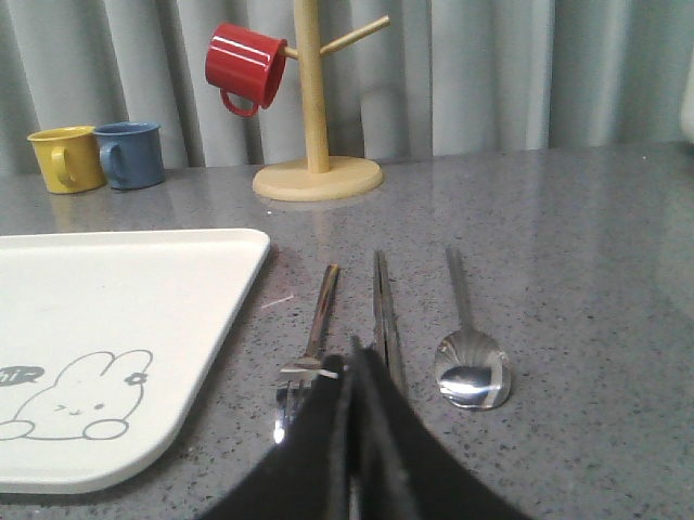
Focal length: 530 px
> How far forward, along the gripper's axis, is the white plate seen at (116, 320) from the tips of the jaws? Measure in millimeters.
206
> Check whether the spoon seen at (471, 365) sits less than 400 millimeters away from the jaw tips. Answer yes or no.
Yes.
> do i go right to grab the white plate seen at (116, 320)? Answer yes or no.
No.
> How much further along its pointing direction must the tool tip go to reach the level of the fork seen at (297, 374)? Measure in millimeters.
138
> lateral delta fingertips to the fork seen at (297, 374)
Measure in millimeters. Count right as positive.
-28
